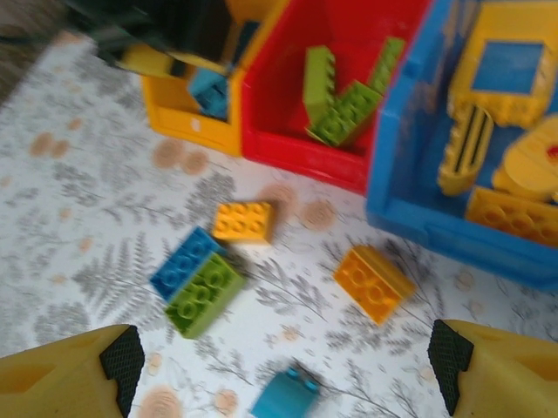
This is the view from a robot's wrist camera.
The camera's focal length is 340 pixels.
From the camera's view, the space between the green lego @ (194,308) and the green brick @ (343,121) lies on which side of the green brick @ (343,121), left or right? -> Left.
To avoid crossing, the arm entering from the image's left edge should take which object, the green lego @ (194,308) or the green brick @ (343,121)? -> The green lego.
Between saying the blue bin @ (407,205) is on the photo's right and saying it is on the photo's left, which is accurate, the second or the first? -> The first.
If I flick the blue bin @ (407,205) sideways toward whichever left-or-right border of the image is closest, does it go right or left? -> Right.
